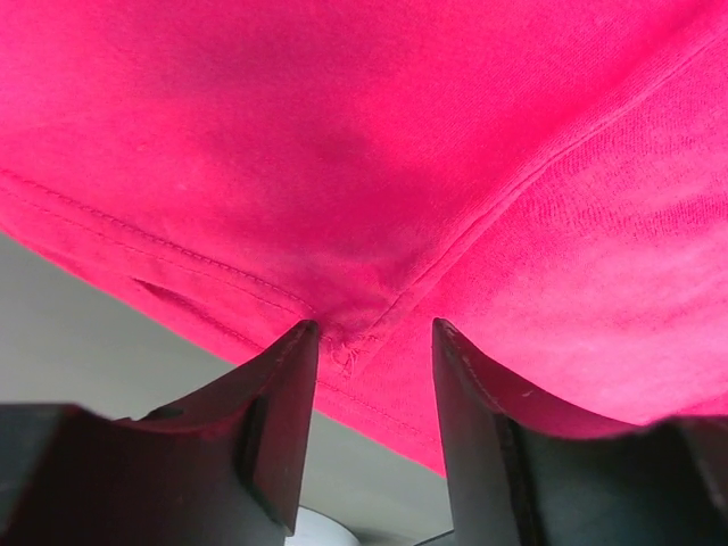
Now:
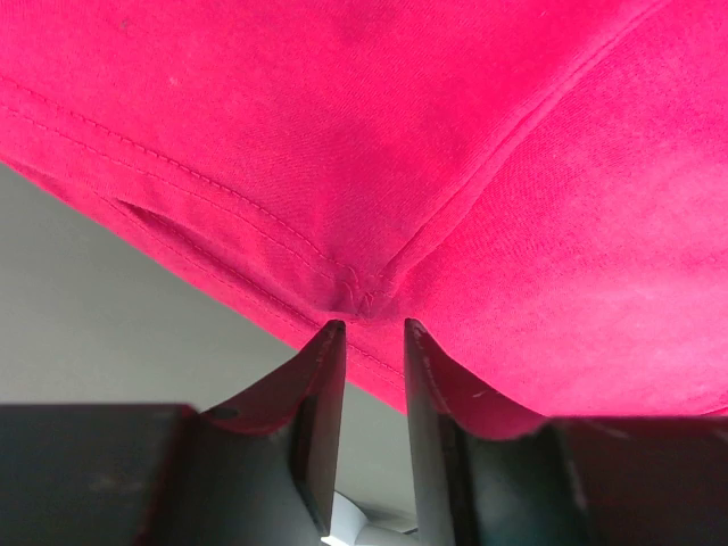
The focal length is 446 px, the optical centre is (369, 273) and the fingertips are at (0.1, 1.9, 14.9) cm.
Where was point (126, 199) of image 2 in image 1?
[139, 277]
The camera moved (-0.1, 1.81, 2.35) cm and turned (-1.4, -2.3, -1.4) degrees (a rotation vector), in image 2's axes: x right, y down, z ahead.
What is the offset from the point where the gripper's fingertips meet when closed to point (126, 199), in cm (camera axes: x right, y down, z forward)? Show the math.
In image 1: (139, 277)
Lens distortion: small
With the camera's turn undone = (139, 277) rotated by (1.4, 2.3, 1.4) degrees = (161, 261)
Disparity in y = 261 − 199 = 62 px
Pixels from centre = 261 − 273 = -12 px
Depth = (focal length × move down − pixels from centre × move ahead) ÷ disparity = (446 × 1.81 − (-12) × 2.35) ÷ 62 = (807.26 − (-28.2)) ÷ 62 = 835.46 ÷ 62 = 13.5 cm
Right of the camera = (x − centre x) × depth ÷ focal length = (126 − 369) × 13.5 ÷ 446 = -7.4 cm
Down from the camera = (y − centre y) × depth ÷ focal length = (199 − 273) × 13.5 ÷ 446 = -2.2 cm
From the fingertips = (right, down, depth) − fingertips = (-7.4, -2.2, 13.5) − (0.1, 1.9, 14.9) = (-7.5, -4.1, -1.4) cm
If I closed now, would that point be between the fingertips? no
